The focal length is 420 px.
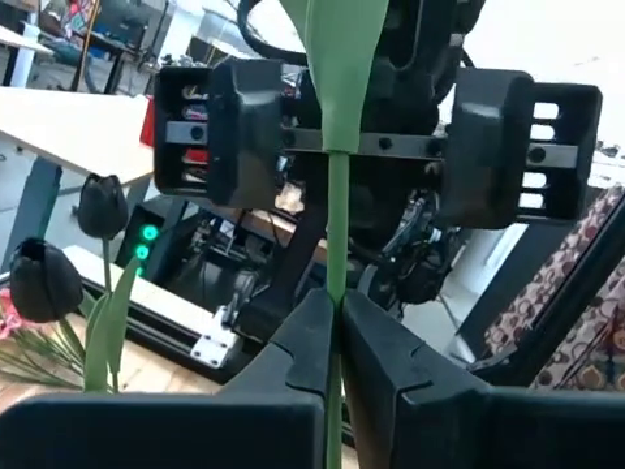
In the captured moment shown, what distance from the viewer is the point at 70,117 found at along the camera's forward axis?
1788 millimetres

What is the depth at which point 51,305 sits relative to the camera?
0.216 metres

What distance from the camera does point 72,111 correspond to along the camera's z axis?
1.894 metres

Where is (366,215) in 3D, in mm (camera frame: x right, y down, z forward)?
(24, -8, 189)

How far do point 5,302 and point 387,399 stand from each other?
641mm

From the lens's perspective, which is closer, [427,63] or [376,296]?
[427,63]

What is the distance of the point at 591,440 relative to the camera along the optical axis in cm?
3.6

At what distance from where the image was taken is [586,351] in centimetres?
277.2

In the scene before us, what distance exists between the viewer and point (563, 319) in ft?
1.957

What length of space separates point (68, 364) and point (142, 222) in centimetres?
181.1

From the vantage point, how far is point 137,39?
15.090 ft

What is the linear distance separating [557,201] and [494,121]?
0.051 metres

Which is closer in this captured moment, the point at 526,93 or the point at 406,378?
the point at 406,378

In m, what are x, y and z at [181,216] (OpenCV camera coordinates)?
(-0.665, -0.089, 2.120)

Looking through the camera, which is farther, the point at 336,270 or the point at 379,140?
the point at 379,140

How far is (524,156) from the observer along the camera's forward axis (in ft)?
0.479

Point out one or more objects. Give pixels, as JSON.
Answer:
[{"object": "green stem", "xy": [336, 223]}]

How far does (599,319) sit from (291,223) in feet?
7.546
